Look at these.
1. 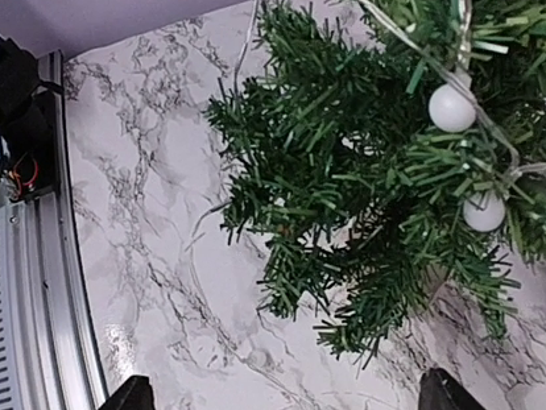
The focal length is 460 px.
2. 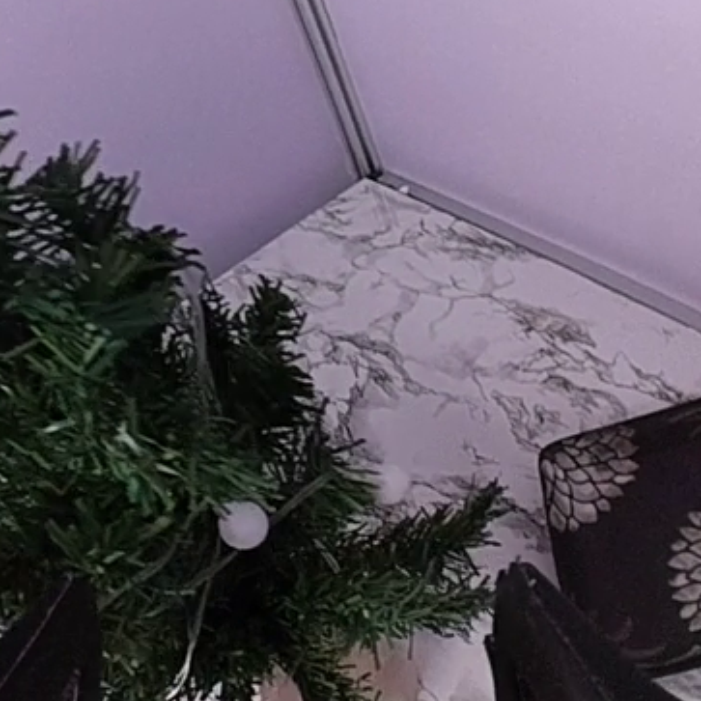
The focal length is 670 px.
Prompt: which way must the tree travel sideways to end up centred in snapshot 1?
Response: Left

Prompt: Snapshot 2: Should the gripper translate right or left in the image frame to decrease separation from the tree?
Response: Left

